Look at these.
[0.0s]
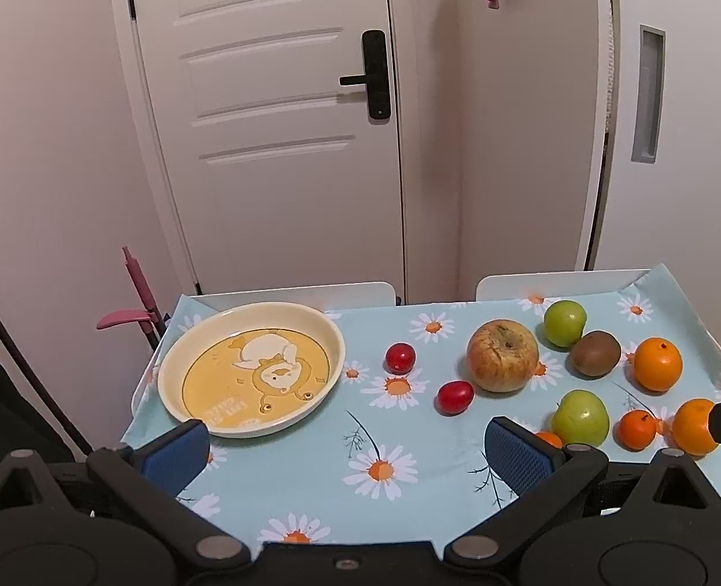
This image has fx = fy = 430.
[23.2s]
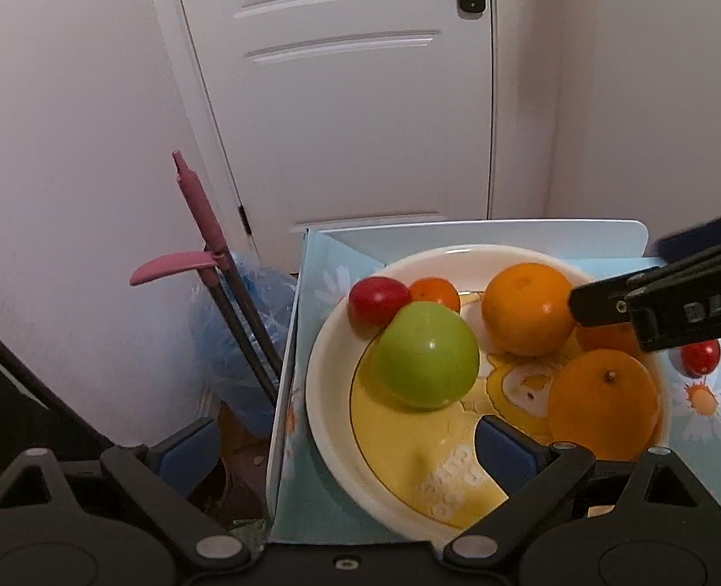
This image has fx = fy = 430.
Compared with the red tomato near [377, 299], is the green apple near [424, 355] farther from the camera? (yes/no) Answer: No
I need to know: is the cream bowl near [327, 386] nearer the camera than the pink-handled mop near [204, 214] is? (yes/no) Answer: Yes
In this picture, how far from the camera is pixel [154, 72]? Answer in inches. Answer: 35.0 in
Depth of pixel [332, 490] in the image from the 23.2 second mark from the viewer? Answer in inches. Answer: 7.9 in
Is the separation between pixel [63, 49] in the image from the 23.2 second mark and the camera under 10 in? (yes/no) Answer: No
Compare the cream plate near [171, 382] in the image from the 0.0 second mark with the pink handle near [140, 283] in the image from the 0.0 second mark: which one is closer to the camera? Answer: The cream plate
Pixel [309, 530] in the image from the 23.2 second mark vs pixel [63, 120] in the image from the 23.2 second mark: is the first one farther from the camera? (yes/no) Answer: No
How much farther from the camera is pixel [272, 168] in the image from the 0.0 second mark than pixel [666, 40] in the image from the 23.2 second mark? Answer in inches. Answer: 32.9 in
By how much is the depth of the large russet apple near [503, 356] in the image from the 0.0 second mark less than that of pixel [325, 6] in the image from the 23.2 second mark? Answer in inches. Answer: 20.3 in
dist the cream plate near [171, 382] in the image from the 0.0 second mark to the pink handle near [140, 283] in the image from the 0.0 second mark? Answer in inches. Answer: 11.1 in
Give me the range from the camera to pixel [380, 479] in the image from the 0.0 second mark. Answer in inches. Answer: 13.7 in
